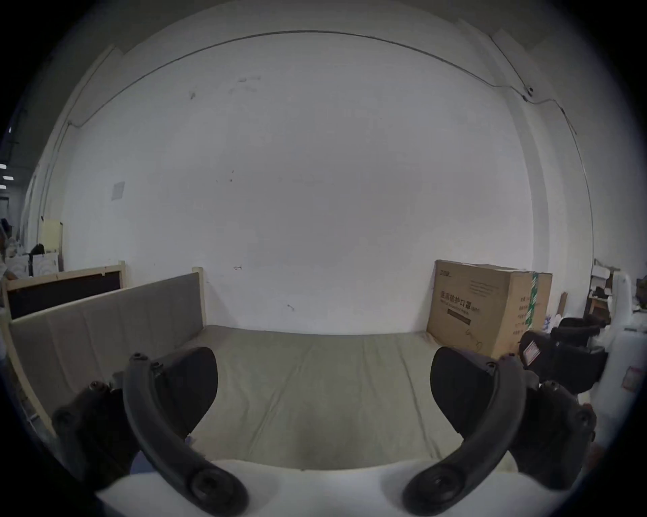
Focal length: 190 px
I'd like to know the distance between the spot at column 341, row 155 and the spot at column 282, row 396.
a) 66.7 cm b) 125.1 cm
b)
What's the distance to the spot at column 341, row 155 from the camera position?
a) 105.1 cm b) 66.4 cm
a)
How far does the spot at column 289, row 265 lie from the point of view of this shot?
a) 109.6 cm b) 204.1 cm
a)
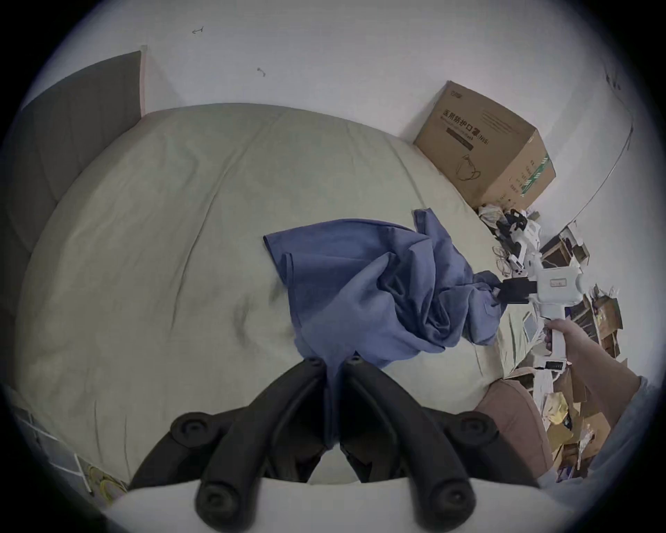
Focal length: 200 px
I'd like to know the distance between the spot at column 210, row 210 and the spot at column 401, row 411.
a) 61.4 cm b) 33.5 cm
b)
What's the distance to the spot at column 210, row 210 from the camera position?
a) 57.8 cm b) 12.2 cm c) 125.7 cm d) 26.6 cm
d)
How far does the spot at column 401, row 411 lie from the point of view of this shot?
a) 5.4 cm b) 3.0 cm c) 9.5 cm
a)
